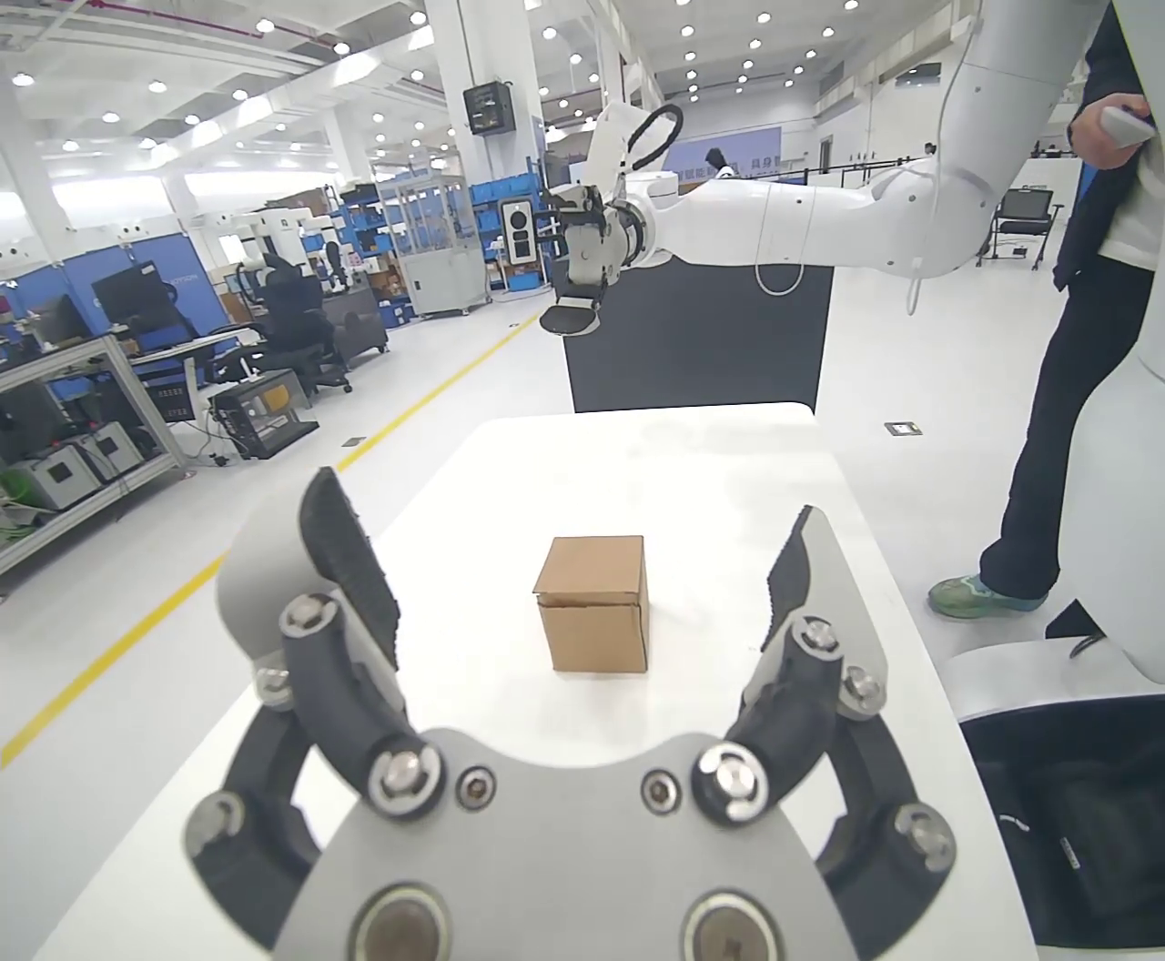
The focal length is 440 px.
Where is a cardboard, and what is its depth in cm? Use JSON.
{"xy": [592, 581], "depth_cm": 33.4}
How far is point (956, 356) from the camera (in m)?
2.40
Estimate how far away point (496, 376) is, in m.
3.39
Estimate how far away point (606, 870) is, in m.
0.05
